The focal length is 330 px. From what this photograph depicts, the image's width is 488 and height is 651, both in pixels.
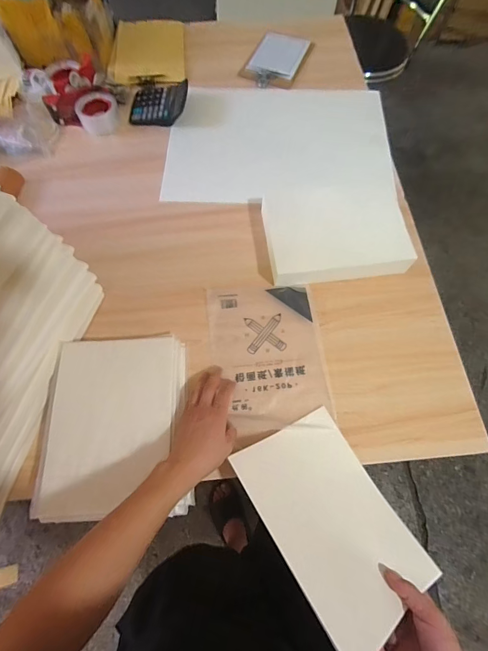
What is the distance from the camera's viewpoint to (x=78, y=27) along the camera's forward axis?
0.79 metres

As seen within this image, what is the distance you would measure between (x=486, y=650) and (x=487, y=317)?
1.23 meters

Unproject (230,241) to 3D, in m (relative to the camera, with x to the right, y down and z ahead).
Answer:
(-0.030, -0.180, 0.695)

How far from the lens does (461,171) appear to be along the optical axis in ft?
5.64

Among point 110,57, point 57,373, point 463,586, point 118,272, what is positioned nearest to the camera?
point 57,373

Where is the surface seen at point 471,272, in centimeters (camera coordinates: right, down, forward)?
(112.0, -26.0, 159.8)

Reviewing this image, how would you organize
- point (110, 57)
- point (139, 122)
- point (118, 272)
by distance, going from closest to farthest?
point (118, 272)
point (139, 122)
point (110, 57)

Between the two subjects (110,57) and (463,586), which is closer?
(110,57)

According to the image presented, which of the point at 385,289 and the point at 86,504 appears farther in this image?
the point at 385,289

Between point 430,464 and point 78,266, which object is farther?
point 430,464

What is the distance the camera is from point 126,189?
75.5cm

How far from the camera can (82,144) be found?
79.1cm

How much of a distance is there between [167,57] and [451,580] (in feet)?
6.36

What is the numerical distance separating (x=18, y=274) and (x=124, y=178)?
41.0cm

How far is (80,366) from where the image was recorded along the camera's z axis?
0.53 meters

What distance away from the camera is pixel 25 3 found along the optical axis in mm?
750

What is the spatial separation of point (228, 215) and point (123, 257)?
24.4 cm

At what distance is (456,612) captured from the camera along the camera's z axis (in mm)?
1139

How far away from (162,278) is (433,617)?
2.217 ft

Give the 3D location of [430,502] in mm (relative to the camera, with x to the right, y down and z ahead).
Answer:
(698, 664, 1220)

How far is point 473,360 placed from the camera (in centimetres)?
141.0

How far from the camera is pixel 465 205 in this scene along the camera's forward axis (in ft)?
5.49

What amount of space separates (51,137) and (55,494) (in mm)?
791
